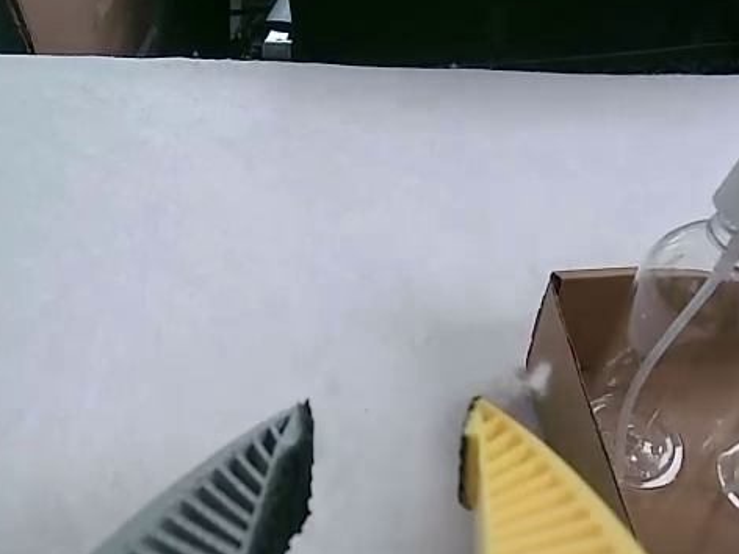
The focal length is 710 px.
How far off is pixel (x=100, y=332) from whoever took this picture? I need it in centimeters. 28.8 centimetres
Could you estimate how far pixel (x=35, y=456) is from the camera? I need it in centimeters. 24.7 centimetres
I need to know which of pixel (x=113, y=125) and pixel (x=461, y=36) is farther from the camera. pixel (x=461, y=36)
Guess how far pixel (x=108, y=169) is from the lens. I need it in centimeters. 36.5 centimetres
What is the distance between the camera and pixel (x=149, y=343)? I need it in centimeters. 28.4 centimetres
how far pixel (x=182, y=366) from pixel (x=149, y=343)
I need it in centimeters. 1.9 centimetres
Estimate the true distance between pixel (x=100, y=332) and pixel (x=35, y=456). I need it in centimeters. 5.8 centimetres
Check whether the distance from the camera to pixel (x=182, y=366) exceeds 10 centimetres. yes
